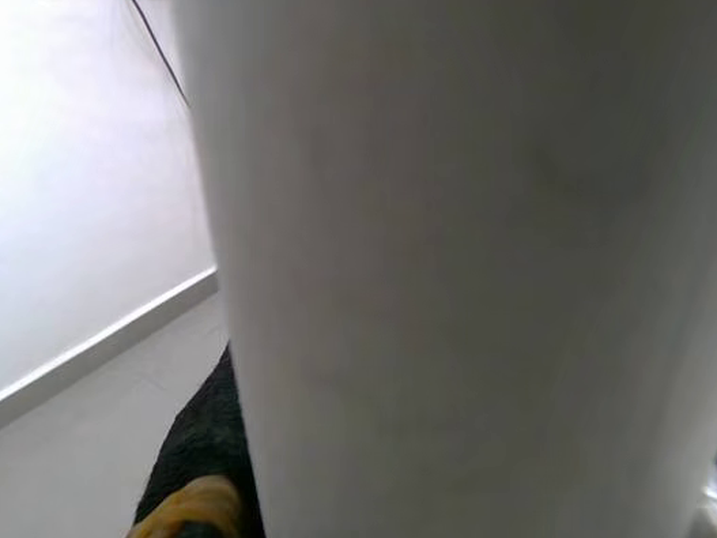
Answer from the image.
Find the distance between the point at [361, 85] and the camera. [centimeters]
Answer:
4 cm
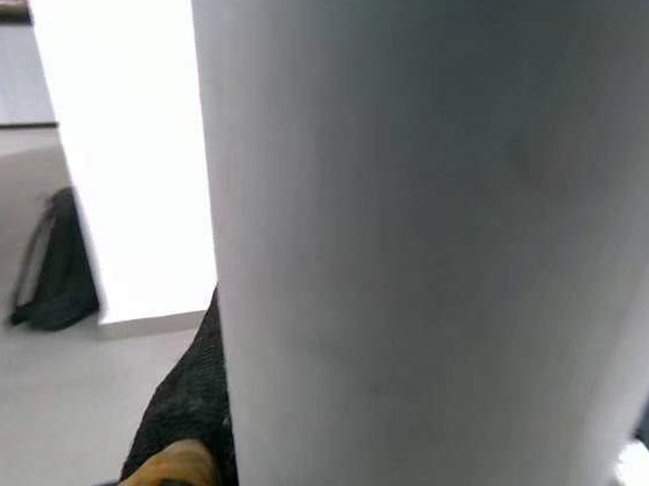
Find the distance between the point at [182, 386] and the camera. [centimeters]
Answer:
6 cm
